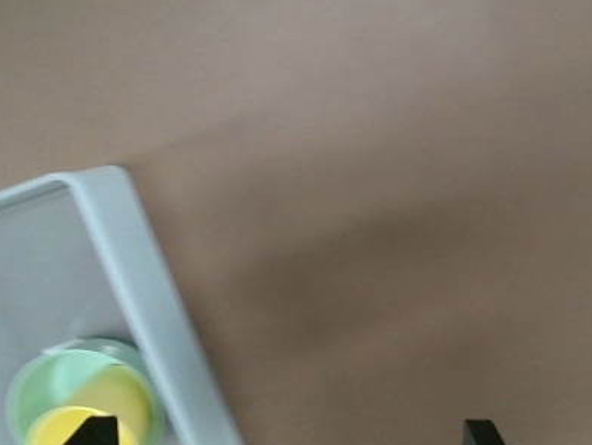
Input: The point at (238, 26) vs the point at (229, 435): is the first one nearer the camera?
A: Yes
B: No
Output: A
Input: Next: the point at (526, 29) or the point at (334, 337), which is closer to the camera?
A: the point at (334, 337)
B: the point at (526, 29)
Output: B
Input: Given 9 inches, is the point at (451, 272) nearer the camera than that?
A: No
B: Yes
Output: A
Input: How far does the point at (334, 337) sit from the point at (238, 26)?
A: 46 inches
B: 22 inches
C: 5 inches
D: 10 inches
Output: D
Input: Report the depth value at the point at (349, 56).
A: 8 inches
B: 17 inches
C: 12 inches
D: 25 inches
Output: B
